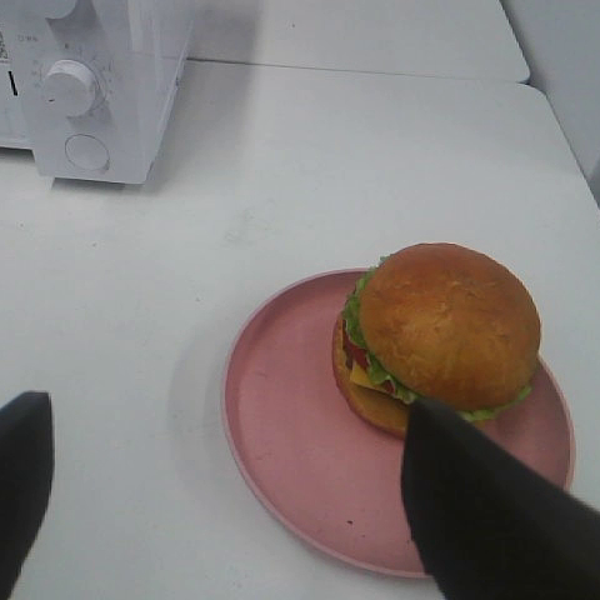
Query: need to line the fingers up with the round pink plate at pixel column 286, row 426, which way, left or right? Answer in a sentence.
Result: In the photo, the round pink plate at pixel column 286, row 426 is found to the right of the gripper.
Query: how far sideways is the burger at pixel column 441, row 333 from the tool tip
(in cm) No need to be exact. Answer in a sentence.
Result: For the fingers to line up with the burger at pixel column 441, row 333, the hand should shift 11 centimeters right.
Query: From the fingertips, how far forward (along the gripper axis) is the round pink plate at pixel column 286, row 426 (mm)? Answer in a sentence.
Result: To be level with the round pink plate at pixel column 286, row 426, the gripper must still advance 226 millimeters.
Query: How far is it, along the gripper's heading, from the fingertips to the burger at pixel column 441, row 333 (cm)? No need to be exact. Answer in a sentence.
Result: The remaining forward travel before the fingers are even with the burger at pixel column 441, row 333 is 19 centimeters.
